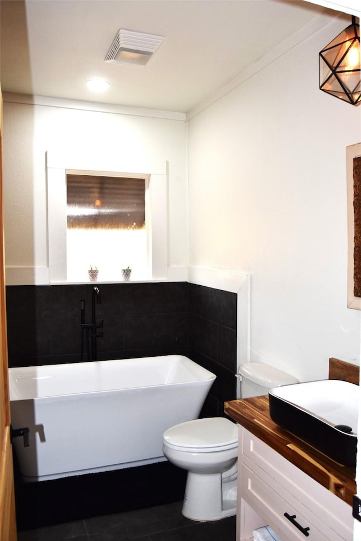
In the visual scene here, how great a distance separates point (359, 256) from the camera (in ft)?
6.77

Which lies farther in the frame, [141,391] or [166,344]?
[166,344]

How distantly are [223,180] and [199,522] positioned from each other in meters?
2.38

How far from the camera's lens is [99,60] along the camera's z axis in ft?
9.66

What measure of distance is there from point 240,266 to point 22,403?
67.9 inches

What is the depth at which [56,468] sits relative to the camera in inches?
118

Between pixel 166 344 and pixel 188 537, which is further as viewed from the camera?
pixel 166 344

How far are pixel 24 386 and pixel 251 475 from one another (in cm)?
208

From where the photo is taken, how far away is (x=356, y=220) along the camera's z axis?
6.82 feet

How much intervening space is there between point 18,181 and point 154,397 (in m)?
2.05

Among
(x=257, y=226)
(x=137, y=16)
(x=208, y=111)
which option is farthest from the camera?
(x=208, y=111)

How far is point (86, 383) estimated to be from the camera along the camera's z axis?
3.68m

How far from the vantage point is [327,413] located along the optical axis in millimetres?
1966

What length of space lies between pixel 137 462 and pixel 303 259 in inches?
73.7

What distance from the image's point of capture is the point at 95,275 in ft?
12.9

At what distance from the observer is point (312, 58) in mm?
2438

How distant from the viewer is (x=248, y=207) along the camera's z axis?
3.12 metres

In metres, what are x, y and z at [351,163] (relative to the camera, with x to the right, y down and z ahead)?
(0.81, -0.50, 2.12)

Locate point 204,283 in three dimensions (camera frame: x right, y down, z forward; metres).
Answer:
(0.20, 0.11, 3.82)

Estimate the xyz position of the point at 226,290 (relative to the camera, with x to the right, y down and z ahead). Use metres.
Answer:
(0.35, 0.15, 3.41)

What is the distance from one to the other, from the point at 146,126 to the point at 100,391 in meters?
2.37

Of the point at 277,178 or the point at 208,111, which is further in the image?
the point at 208,111

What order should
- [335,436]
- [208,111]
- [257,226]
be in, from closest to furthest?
[335,436] < [257,226] < [208,111]
